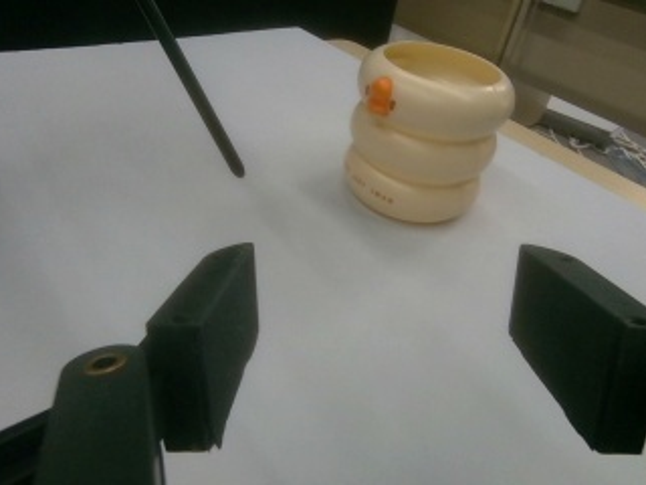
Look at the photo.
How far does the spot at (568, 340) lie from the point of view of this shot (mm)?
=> Around 79 mm.
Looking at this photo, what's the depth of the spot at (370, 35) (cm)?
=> Around 110.2 cm.
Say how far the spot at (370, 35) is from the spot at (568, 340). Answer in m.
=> Around 1.160 m.
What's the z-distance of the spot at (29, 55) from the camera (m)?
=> Around 0.426 m.
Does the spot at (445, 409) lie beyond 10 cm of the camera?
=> Yes.
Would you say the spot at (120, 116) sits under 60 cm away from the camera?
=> Yes.
